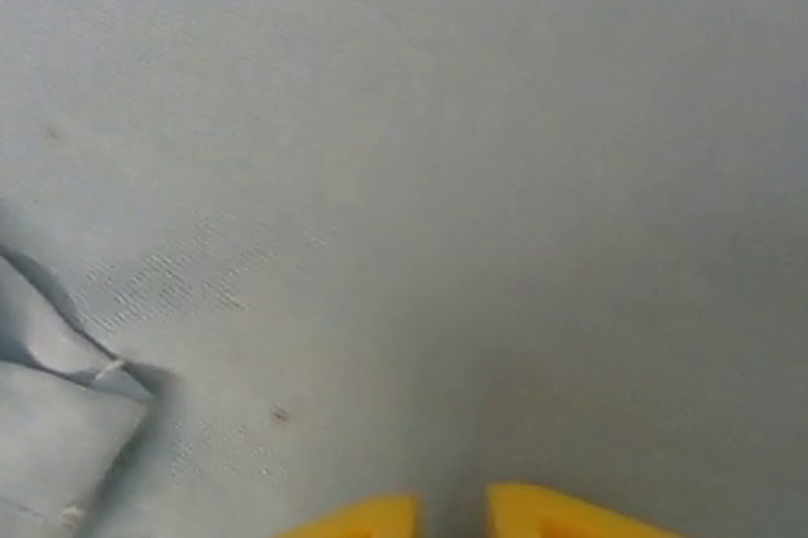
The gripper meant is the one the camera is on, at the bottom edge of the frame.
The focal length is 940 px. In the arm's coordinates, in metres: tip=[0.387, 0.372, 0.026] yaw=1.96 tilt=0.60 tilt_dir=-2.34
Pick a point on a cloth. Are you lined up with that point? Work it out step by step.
Cloth: at (601, 53)
Where the gripper would land if lowered straight down: (460, 526)
Gap right in the picture: about 0.016 m
Gap up in the picture: about 0.047 m
Picture right, in the arm's axes = (cos(yaw), sin(yaw)) = (cos(1.96), sin(1.96)) = (-0.379, 0.925)
Picture up, in the arm's axes = (-sin(yaw), cos(yaw)) = (-0.925, -0.379)
Move = gap right * picture right + gap up * picture up = 0.016 * (-0.379, 0.925) + 0.047 * (-0.925, -0.379) = (-0.050, -0.003) m
Goal = tip + move = (0.387, 0.372) + (-0.050, -0.003) = (0.337, 0.369) m
Distance to move = sqrt((-0.050)^2 + (-0.003)^2) = 0.050 m
Lined up (within 0.02 m)? 0.050 >= 0.02, so no
